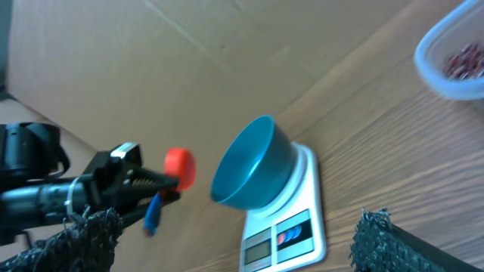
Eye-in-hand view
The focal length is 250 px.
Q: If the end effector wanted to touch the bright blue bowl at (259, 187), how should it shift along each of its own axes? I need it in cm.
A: Shift 2.6 cm right, 13.4 cm down and 20.4 cm forward.
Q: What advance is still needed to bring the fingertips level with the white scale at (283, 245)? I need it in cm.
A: 16.3 cm along the approach axis.
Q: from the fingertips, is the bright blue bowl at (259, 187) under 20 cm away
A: no
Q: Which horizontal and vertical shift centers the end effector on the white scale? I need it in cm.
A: Translate 5.7 cm right and 19.9 cm down.
